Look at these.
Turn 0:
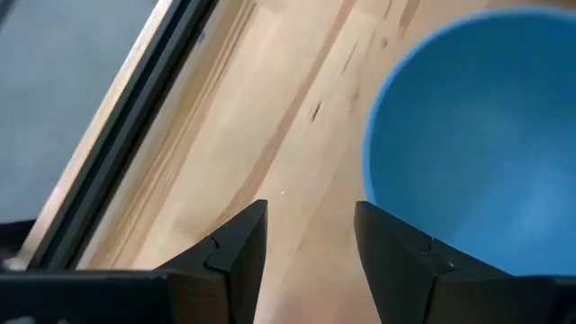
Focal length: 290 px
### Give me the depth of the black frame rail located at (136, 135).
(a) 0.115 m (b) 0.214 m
(b)

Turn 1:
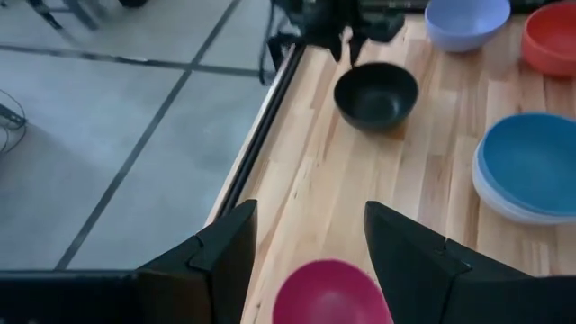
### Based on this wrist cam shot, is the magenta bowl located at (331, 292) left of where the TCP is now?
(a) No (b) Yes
(a)

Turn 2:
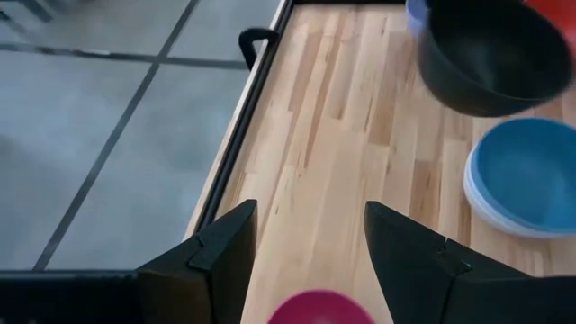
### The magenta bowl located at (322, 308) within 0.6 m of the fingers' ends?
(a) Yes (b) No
(a)

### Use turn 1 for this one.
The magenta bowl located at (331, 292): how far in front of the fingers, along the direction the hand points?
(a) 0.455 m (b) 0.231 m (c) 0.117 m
(b)

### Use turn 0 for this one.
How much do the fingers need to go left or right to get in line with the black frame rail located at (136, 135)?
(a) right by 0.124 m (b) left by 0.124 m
(b)

